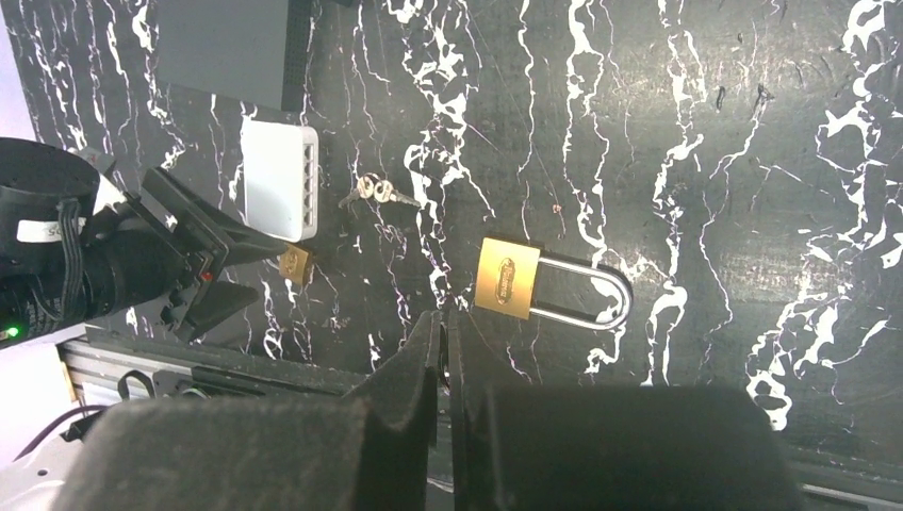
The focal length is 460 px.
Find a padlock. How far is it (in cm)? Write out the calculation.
Position in the image: (509, 260)
Opposite edges: (477, 272), (630, 305)
Apparent size = √((630 − 477)² + (305 − 272)²) = 157 px
Actual size ≈ 11.4 cm
Depth = focal length × actual size / apparent size = 460 × 11.4 / 157 = 33.4 cm
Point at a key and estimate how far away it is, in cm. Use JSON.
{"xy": [383, 192], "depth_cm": 39.4}
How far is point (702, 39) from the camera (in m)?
0.278
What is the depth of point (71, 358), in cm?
70.3
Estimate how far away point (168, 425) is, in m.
0.032
